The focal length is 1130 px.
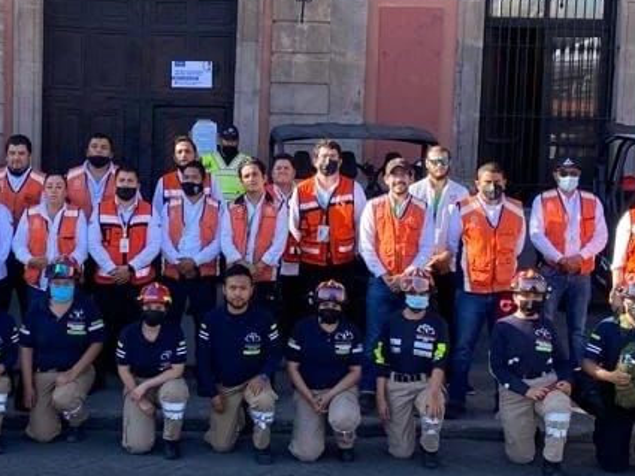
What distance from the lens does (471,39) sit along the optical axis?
13303mm

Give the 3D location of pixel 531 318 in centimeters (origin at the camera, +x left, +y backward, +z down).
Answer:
(-139, -753, 52)

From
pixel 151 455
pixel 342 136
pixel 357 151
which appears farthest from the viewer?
pixel 357 151

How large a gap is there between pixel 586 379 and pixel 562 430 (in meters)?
0.54

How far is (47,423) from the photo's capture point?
7.49 meters

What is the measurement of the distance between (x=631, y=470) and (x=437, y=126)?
6664 mm

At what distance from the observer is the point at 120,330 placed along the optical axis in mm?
8404

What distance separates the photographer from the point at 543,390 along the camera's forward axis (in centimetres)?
738

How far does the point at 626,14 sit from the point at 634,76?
2.45 ft

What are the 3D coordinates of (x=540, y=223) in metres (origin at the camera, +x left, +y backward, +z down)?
(-1.69, -8.69, -0.12)

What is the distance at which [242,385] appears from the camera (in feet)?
24.7

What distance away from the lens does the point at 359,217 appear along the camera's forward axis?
8.54 metres

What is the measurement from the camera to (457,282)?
8391 mm

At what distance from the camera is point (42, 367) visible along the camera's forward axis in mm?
7599

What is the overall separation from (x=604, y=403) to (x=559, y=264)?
4.84ft

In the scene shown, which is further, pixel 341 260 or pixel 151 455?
pixel 341 260

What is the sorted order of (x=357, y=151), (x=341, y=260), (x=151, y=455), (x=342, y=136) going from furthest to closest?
(x=357, y=151) → (x=342, y=136) → (x=341, y=260) → (x=151, y=455)

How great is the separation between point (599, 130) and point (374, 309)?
22.0 feet

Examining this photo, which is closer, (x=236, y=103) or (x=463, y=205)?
(x=463, y=205)

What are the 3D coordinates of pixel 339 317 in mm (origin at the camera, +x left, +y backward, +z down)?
(-147, -7630, 528)

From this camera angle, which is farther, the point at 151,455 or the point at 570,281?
the point at 570,281

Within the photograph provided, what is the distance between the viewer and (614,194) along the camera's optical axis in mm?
10754

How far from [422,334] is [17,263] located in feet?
10.7
